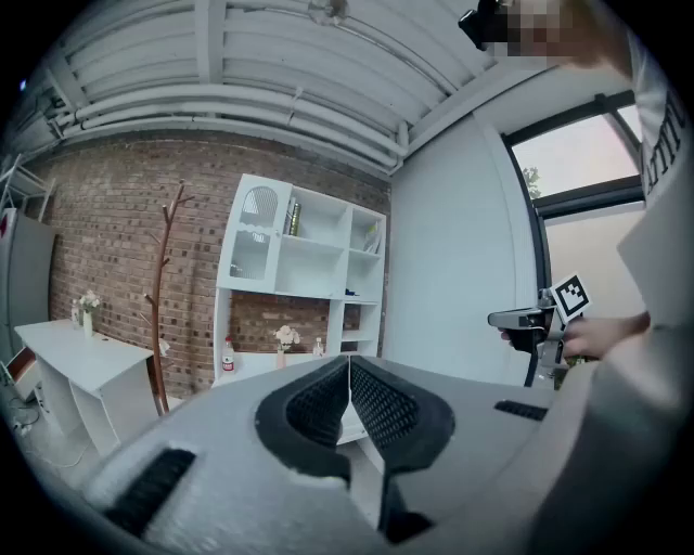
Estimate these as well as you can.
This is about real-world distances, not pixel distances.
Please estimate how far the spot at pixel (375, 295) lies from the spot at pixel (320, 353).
Best guess: 554 mm.

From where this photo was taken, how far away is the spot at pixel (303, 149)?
Around 1252 mm.

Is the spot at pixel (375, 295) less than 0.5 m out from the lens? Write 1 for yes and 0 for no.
0

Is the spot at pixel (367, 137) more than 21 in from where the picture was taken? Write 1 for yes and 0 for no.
1

